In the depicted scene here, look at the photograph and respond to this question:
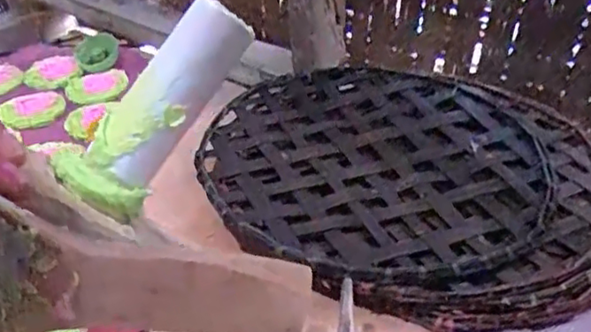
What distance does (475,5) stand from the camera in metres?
0.82

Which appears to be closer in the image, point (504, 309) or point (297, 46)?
point (504, 309)

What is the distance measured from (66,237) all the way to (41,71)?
809 millimetres

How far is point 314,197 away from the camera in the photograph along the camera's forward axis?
2.032 feet

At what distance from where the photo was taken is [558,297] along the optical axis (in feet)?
1.75

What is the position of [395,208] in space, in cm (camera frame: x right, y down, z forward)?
(9.4, 4.1, 60.9)

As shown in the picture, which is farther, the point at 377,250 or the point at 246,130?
the point at 246,130

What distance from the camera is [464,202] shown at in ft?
2.01

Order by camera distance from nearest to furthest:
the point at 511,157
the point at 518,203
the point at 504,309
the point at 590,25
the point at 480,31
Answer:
the point at 504,309, the point at 518,203, the point at 511,157, the point at 590,25, the point at 480,31

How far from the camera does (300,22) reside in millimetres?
891

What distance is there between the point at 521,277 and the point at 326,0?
48.4cm

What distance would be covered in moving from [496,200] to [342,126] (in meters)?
0.19

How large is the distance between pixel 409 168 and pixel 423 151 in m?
0.04

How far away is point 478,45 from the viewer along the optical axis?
83.6cm

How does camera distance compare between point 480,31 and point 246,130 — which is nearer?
point 246,130

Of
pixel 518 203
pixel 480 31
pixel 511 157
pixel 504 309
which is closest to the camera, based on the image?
pixel 504 309

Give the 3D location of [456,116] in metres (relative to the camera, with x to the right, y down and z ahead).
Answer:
(0.181, -0.055, 0.743)

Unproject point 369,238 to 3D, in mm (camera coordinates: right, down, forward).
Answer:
(65, 65, 571)

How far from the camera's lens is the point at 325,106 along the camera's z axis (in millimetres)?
769

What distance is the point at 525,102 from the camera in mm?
789

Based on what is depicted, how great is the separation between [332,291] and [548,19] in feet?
1.49

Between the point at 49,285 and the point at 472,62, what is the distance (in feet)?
2.43

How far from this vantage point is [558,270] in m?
0.55
